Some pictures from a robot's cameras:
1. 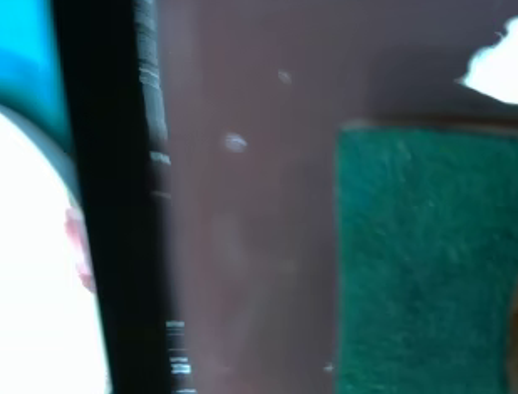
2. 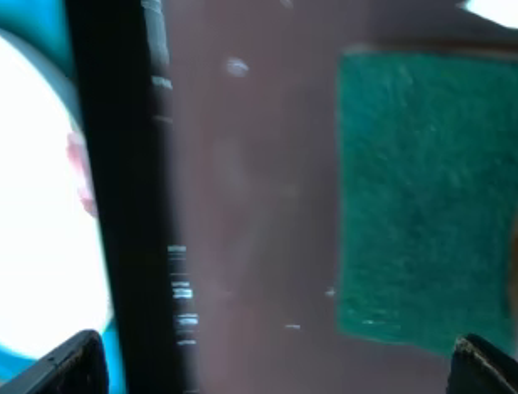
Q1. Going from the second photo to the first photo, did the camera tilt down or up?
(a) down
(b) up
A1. (b) up

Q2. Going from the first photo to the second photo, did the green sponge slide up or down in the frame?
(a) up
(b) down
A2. (a) up

